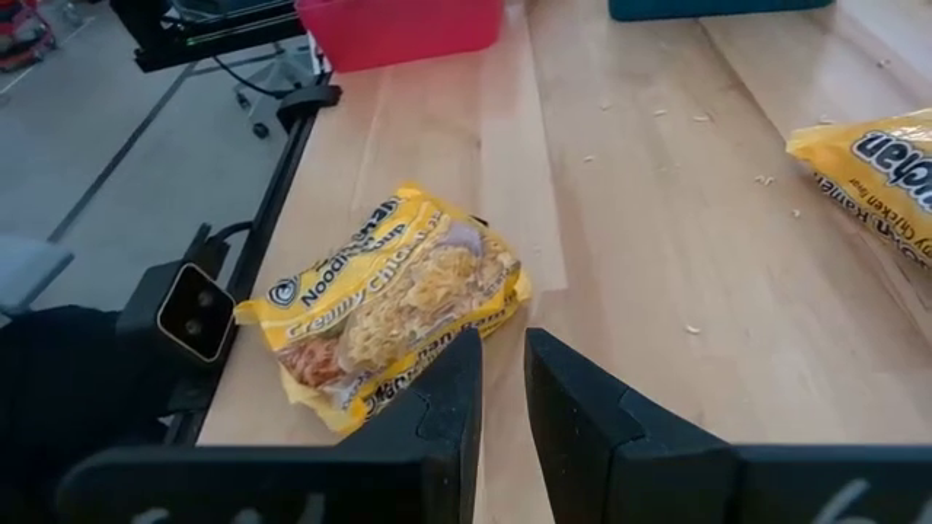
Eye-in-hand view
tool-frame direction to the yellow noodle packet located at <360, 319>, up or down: down
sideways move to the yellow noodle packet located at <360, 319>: left: 5.8 centimeters
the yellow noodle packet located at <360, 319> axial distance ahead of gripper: 9.9 centimeters
